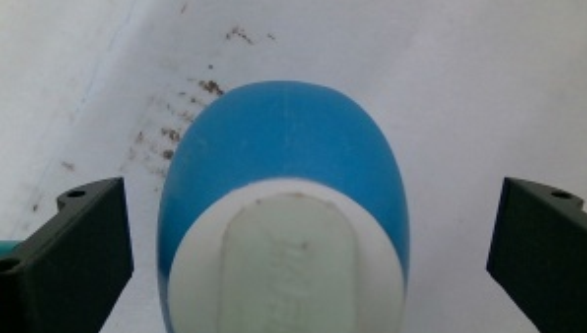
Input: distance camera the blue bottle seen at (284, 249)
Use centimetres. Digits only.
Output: 4.6
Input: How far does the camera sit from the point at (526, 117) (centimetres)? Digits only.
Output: 25.0
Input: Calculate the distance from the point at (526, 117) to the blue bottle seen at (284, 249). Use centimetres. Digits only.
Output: 24.6
